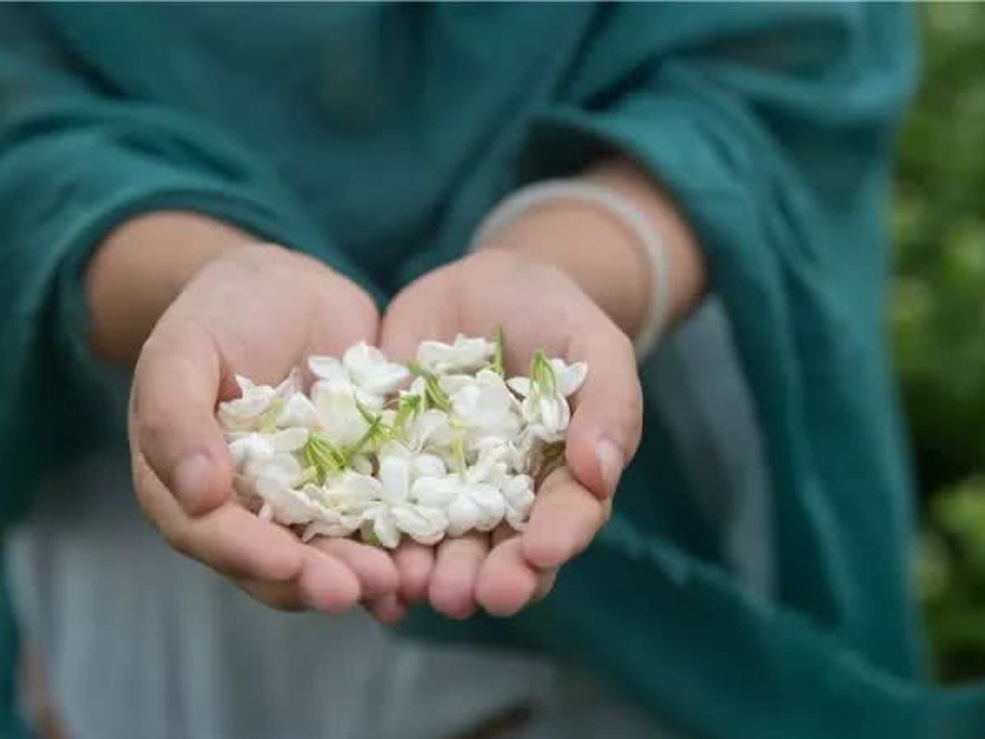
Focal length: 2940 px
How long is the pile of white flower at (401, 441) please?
10.5cm, roughly.
